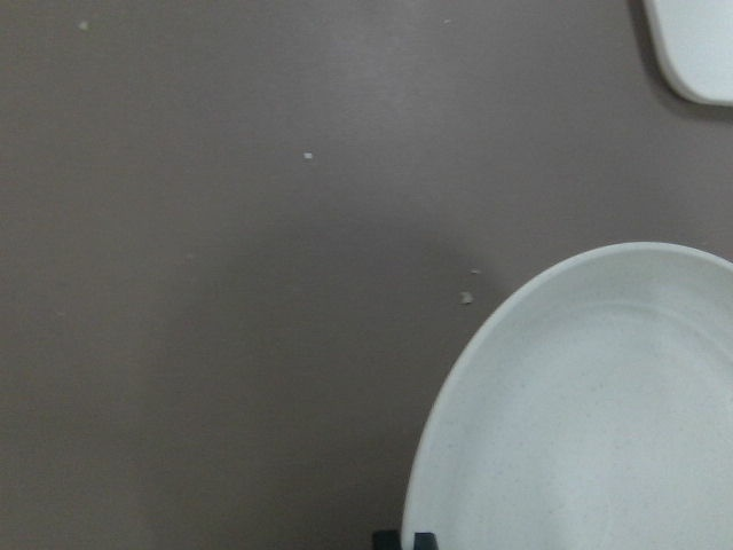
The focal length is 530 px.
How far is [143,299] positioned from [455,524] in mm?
143

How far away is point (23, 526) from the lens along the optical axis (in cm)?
18.3

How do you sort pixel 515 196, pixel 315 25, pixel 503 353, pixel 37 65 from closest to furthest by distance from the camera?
1. pixel 503 353
2. pixel 37 65
3. pixel 315 25
4. pixel 515 196

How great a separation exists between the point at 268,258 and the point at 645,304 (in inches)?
6.05

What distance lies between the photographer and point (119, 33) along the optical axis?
0.231 metres

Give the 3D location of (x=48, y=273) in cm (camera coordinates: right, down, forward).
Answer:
(-12.1, -0.2, 20.2)

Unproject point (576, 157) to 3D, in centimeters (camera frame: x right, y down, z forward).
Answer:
(12.1, -7.0, 30.9)

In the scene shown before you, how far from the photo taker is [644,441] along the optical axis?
20.6cm

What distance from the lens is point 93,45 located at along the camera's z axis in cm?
22.6

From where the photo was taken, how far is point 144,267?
0.214 metres

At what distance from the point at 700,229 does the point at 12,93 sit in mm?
373

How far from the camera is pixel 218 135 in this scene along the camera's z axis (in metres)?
0.236

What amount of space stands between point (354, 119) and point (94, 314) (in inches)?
5.76

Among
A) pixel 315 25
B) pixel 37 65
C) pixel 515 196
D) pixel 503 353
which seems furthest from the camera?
pixel 515 196

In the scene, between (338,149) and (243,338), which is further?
(338,149)

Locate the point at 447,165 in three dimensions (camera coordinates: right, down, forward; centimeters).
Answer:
(4.1, -5.8, 27.5)

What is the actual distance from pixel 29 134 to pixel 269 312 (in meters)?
0.118

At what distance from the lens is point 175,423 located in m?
0.206

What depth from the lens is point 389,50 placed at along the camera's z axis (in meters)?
0.278

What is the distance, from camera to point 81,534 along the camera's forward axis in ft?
0.616

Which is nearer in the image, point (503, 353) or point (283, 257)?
point (503, 353)

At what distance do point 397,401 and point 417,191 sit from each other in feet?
0.337

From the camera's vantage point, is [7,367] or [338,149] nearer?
[7,367]
